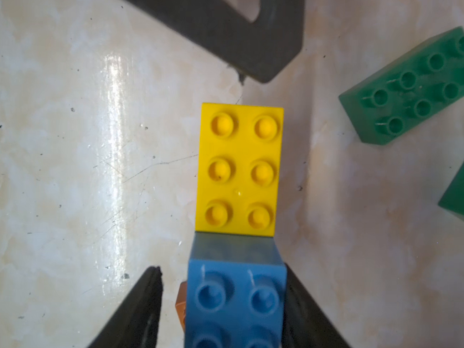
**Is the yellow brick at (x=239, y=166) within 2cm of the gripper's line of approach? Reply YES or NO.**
NO

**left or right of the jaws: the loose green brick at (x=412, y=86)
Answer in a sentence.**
I'd say right.

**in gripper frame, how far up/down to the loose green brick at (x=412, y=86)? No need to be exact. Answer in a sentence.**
Go 6cm up.

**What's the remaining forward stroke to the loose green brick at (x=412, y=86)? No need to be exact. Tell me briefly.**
About 6cm.

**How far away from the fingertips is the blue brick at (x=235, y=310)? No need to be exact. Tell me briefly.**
Around 2cm, I'd say.

